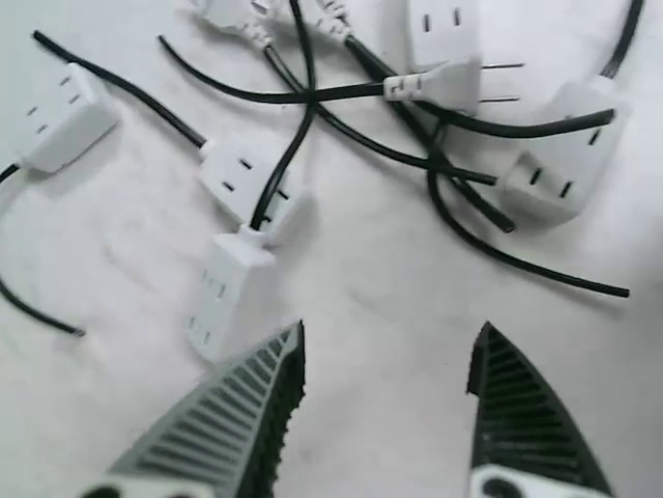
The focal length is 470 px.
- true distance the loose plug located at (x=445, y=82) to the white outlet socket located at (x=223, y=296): 11.8 cm.
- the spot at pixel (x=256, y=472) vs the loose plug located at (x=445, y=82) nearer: The spot at pixel (x=256, y=472).
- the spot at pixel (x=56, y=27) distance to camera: 21.5 cm.
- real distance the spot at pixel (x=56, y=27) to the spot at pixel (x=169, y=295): 13.3 cm.
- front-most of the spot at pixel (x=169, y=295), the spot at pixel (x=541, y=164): The spot at pixel (x=541, y=164).
